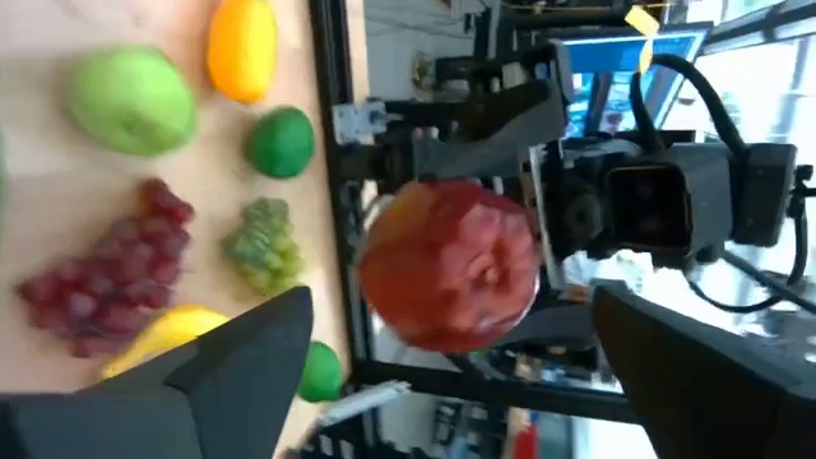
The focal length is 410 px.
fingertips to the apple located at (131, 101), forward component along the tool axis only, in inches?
Roughly 6.6 inches.

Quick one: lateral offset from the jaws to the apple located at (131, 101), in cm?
Just about 18.4 centimetres to the left.

